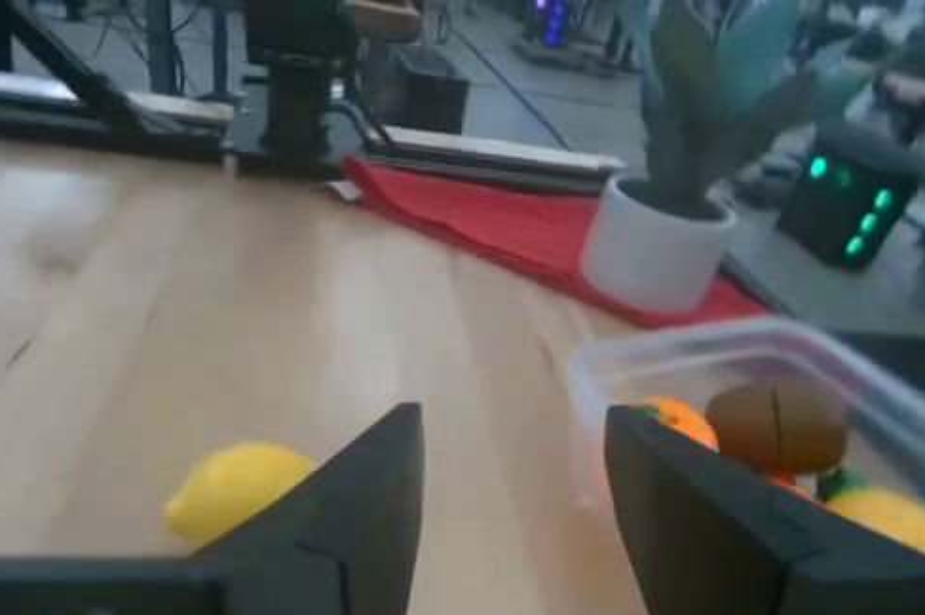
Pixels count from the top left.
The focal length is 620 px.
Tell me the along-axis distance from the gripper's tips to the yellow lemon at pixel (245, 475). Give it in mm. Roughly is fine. approx. 96 mm
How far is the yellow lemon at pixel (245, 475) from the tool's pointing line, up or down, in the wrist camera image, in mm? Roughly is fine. down 70 mm
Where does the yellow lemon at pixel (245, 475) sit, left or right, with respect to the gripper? left
